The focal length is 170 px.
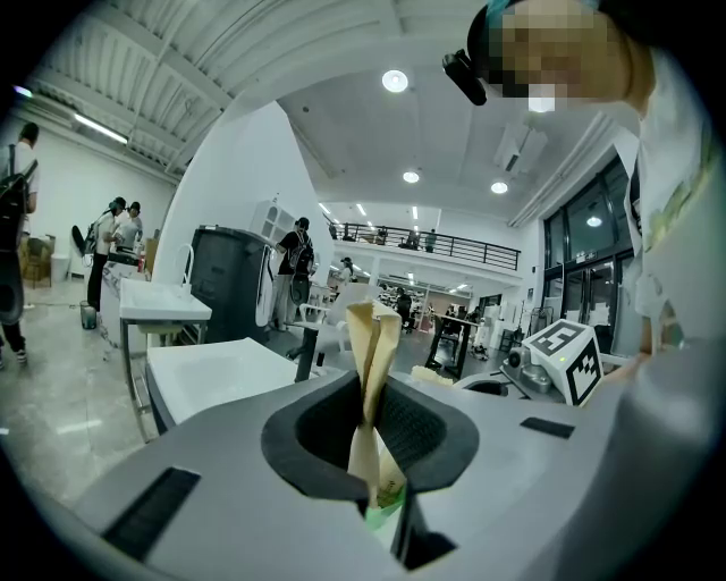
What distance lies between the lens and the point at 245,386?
413 millimetres

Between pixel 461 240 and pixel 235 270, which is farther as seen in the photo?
pixel 461 240

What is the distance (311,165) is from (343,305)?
318.25 inches

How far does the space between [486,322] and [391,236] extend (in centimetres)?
568.6

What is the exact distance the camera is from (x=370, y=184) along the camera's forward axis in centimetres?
700.1

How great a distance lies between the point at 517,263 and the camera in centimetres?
549.5

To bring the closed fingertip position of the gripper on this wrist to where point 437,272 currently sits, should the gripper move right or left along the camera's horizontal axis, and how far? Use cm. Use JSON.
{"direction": "right", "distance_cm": 314.1}

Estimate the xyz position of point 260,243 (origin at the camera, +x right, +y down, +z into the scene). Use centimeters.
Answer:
(-90.5, -40.5, 134.8)

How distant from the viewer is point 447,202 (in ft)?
20.68

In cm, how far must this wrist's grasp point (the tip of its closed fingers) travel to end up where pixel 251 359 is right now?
63.5

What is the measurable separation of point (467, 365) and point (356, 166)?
8015 mm

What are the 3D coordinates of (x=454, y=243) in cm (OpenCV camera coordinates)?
(369.3, -188.0, 639.9)

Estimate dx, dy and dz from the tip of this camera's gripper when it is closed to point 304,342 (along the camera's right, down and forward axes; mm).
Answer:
(-184, 104, 376)

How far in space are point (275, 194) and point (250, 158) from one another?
0.81m

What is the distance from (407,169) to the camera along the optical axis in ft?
19.49

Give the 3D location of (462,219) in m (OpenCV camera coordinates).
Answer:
(4.235, -3.008, 6.492)

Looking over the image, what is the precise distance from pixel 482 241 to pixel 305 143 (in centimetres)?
837.7

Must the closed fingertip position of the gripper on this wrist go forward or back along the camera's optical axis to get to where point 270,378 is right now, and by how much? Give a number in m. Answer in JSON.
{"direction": "forward", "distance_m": 0.368}

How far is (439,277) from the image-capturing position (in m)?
7.27

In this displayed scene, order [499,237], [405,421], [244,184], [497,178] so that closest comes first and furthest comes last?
[405,421] → [244,184] → [497,178] → [499,237]

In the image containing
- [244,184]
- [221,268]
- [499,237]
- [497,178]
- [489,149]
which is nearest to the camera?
[221,268]

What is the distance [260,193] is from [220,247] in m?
2.07

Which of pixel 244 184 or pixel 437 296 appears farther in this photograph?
pixel 437 296

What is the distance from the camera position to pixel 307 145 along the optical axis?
5762 mm

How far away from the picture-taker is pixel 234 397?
0.35 m

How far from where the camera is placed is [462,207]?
6.16 metres

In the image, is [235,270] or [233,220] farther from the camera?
[233,220]
